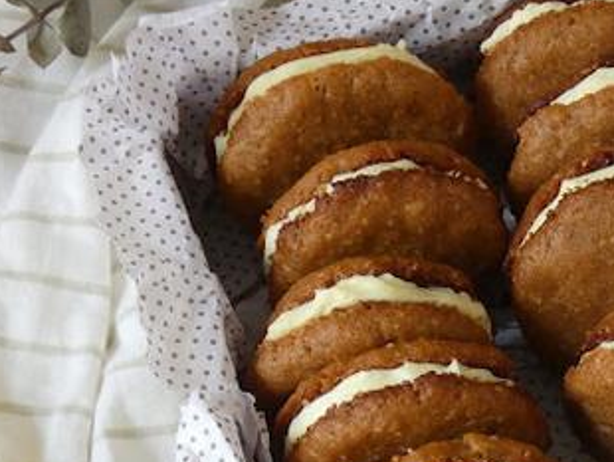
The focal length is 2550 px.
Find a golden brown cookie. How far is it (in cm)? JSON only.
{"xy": [399, 409], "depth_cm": 53.4}
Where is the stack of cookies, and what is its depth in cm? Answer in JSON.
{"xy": [381, 310], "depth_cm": 55.1}
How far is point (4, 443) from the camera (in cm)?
58.7
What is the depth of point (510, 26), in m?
0.610
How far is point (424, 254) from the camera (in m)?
0.582
